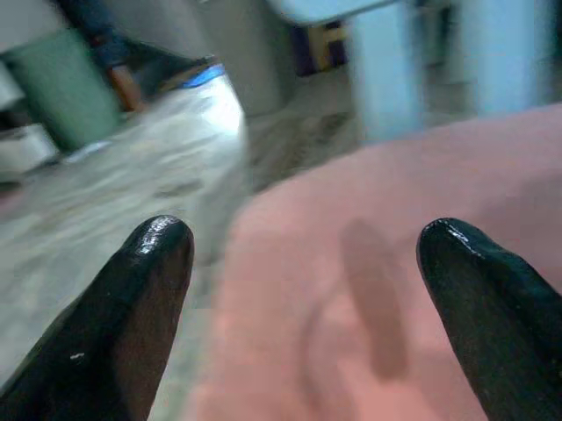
| extra depth of the spot at 298,374 over the spot at 138,274 | 88 mm |
| the spot at 371,274 depth value | 176 mm |
| the spot at 143,250 z distance from camera | 79 mm |
| depth reading for the spot at 539,281 | 68 mm |
| the spot at 221,404 distance from viewpoint | 164 mm |
| the spot at 525,308 observed depth | 63 mm |
